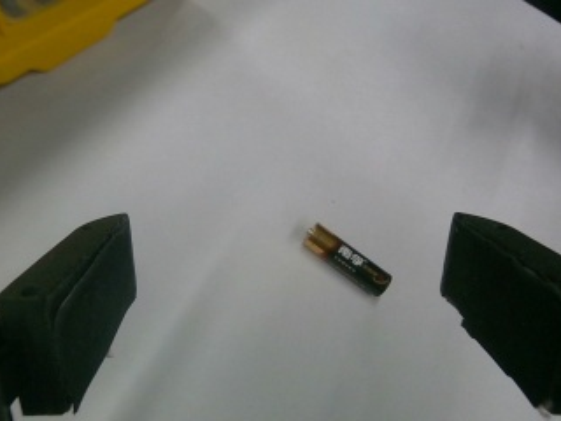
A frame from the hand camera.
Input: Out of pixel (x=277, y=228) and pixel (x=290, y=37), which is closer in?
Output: pixel (x=277, y=228)
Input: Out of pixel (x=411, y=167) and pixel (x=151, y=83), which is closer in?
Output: pixel (x=151, y=83)
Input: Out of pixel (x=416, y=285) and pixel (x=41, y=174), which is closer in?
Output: pixel (x=41, y=174)
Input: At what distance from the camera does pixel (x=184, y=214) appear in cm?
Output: 19.6 centimetres
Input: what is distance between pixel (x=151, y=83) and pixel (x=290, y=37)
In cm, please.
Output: 11.7 centimetres
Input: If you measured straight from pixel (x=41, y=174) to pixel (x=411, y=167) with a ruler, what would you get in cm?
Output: 22.4 centimetres
